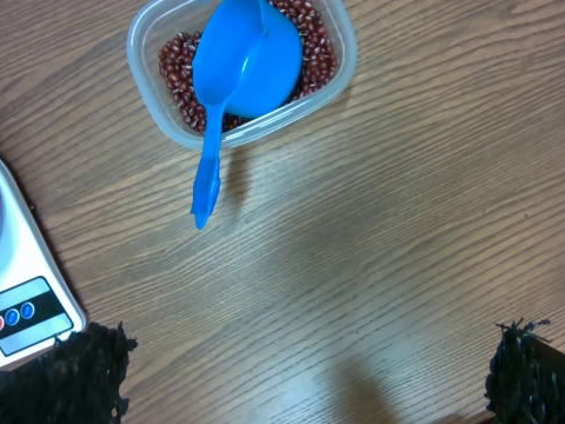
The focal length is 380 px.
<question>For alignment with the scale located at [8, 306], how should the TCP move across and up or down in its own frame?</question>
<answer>26.9 centimetres to the left, 14.4 centimetres down.</answer>
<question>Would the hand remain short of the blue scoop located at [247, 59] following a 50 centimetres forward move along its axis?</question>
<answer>No.</answer>
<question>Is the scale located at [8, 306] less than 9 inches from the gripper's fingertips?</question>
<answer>No.</answer>
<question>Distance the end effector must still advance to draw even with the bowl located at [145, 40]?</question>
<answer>Roughly 23.4 centimetres.</answer>
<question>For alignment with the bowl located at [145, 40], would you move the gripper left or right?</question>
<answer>Left.</answer>
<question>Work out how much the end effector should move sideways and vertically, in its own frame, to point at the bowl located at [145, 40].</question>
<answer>12.6 centimetres to the left, 6.9 centimetres up.</answer>
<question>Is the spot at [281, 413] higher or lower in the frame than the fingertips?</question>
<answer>Lower.</answer>
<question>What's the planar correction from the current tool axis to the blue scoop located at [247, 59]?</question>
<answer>4.5 centimetres to the left, 5.7 centimetres up.</answer>
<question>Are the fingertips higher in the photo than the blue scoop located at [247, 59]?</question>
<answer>No.</answer>
